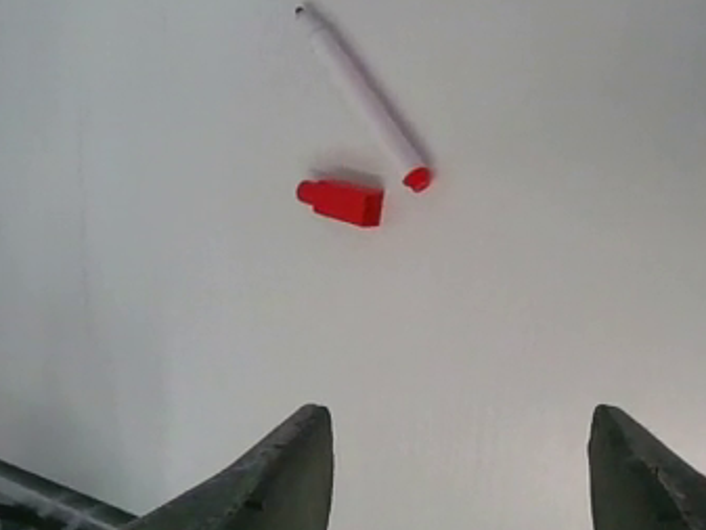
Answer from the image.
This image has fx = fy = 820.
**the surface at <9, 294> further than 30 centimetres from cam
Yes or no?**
yes

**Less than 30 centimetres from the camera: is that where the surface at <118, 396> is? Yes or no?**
no

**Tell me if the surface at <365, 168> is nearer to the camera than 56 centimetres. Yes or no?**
yes

